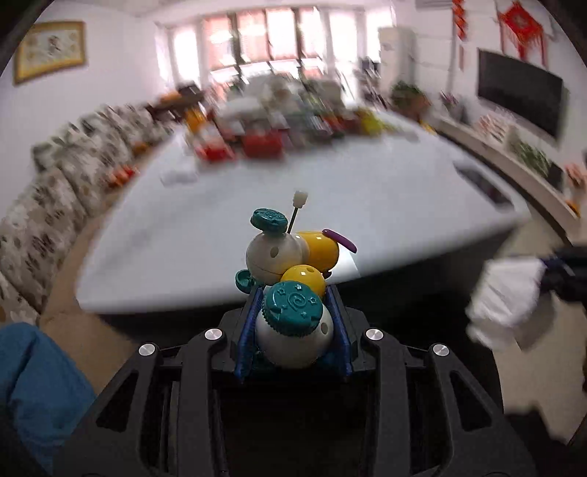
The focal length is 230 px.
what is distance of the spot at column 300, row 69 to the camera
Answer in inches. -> The depth is 150.8 in.
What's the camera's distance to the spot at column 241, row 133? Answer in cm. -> About 42.0 cm.
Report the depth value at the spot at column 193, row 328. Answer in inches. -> Close to 7.7 in.
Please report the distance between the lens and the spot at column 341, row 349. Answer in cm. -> The spot at column 341, row 349 sits about 7.3 cm away.
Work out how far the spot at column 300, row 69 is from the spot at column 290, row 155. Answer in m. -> My estimate is 4.864 m.
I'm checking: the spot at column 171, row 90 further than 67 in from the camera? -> yes
